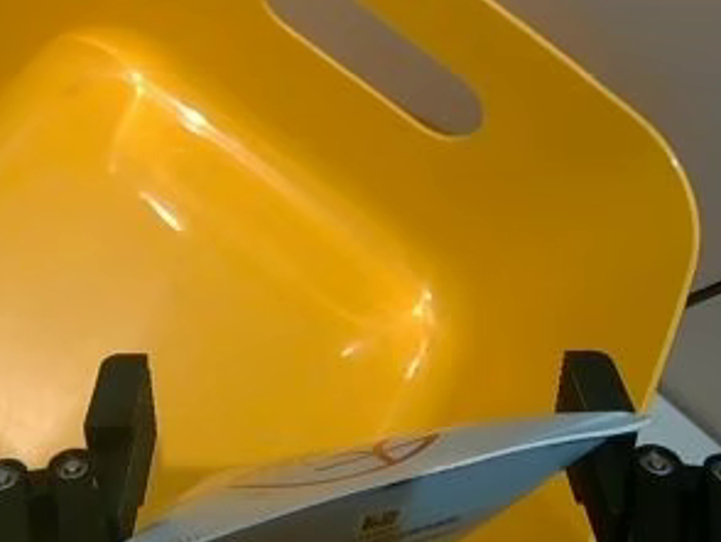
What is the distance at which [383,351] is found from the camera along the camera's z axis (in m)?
0.347

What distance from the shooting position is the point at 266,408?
0.325 m

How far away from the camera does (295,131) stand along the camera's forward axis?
1.103ft

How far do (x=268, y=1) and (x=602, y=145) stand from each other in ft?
0.368

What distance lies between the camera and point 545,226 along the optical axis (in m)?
0.307

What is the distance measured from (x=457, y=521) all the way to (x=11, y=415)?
7.50 inches

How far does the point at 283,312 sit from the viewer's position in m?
0.337

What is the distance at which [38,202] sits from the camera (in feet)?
1.035

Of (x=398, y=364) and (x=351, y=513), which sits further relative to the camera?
(x=398, y=364)

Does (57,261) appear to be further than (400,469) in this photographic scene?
Yes

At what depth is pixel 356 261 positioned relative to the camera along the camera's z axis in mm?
352

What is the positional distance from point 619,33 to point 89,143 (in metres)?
0.178

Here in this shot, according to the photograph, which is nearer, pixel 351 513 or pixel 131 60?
pixel 351 513

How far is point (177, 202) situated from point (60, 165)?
0.042 m

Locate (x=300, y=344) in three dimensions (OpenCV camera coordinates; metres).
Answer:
(-0.021, 0.025, 0.337)

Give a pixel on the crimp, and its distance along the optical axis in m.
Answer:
[366,496], 0.135 m

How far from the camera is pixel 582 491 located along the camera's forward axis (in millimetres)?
153

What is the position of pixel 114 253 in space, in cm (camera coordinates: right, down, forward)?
(-8.3, -0.6, 32.0)
